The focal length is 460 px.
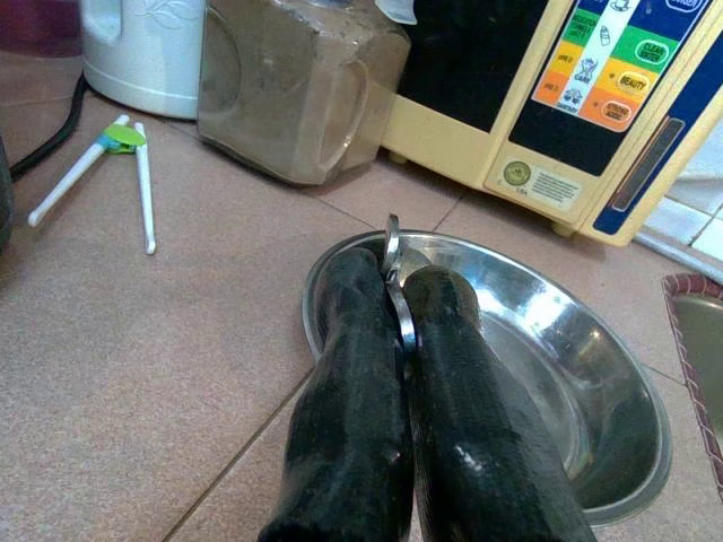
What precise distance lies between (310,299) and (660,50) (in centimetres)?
26.9

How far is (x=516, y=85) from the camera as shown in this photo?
31.4 cm

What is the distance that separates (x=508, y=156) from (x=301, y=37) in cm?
17.3

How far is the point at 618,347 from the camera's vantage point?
219mm

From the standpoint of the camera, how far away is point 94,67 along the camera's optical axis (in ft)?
1.08

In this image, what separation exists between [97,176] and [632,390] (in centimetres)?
29.8

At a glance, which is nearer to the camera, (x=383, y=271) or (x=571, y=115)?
(x=383, y=271)

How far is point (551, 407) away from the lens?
0.22 m

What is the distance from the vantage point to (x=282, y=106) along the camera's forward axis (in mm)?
277

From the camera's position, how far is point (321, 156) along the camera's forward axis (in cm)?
29.3

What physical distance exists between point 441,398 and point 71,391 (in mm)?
147

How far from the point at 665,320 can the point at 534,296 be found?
0.15 meters

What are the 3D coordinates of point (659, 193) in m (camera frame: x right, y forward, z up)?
(0.210, 0.319, 0.055)

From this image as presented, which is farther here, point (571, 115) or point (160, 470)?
point (571, 115)

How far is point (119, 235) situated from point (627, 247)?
0.41 m

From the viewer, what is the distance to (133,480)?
138 millimetres

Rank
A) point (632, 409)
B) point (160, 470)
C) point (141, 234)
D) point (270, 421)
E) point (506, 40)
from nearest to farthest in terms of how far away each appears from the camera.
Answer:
point (160, 470)
point (270, 421)
point (632, 409)
point (141, 234)
point (506, 40)

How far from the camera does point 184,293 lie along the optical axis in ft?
0.67

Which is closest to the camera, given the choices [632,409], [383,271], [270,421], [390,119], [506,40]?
[383,271]

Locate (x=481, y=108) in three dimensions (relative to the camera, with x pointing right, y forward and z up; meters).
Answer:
(0.086, 0.330, 0.119)

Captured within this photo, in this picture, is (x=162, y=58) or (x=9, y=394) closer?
(x=9, y=394)

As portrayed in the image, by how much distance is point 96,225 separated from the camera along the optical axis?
22.4 cm

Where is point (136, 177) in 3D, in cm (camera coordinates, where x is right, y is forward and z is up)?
(-13.5, 26.5, 5.5)
